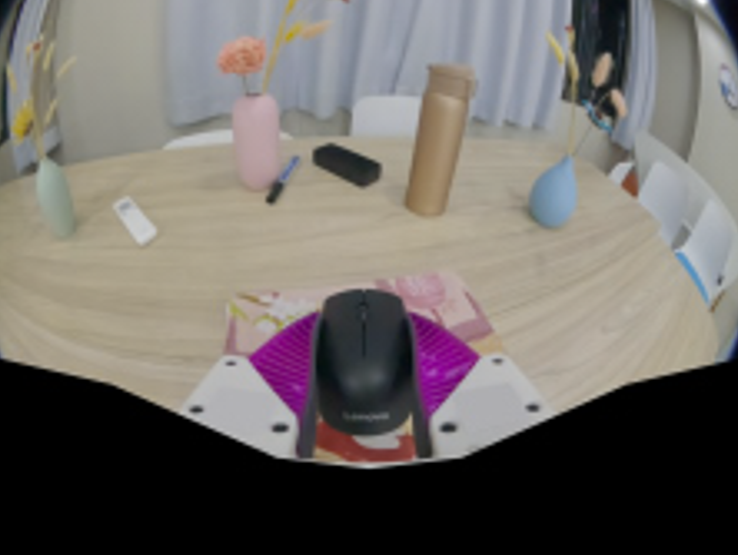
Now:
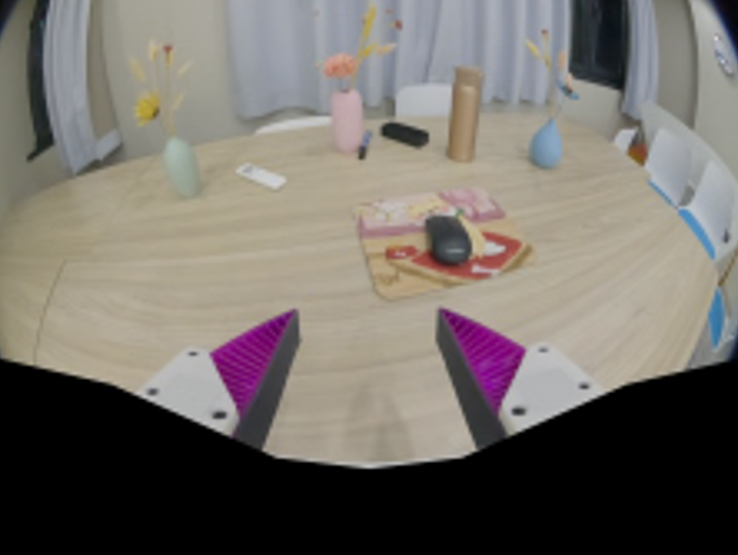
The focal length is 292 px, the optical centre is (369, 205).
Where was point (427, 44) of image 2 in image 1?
[399, 47]
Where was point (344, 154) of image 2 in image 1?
[249, 191]
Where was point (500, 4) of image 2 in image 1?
[493, 8]
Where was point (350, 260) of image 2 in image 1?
hidden
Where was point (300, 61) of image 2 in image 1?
hidden
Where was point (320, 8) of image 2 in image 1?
out of view
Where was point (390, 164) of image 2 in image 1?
[312, 215]
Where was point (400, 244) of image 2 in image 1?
hidden
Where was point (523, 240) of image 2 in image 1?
hidden
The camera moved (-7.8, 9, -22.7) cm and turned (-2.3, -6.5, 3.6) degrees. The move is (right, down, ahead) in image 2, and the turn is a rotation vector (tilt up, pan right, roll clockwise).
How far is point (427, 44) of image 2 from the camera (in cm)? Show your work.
Same point in image 1: (399, 47)
Lens distortion: too large to triangulate
Depth by eye ≈ 112.0 cm
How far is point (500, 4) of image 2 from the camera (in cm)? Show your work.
Same point in image 1: (493, 8)
Lens distortion: too large to triangulate
Depth by eye ≈ 101.1 cm
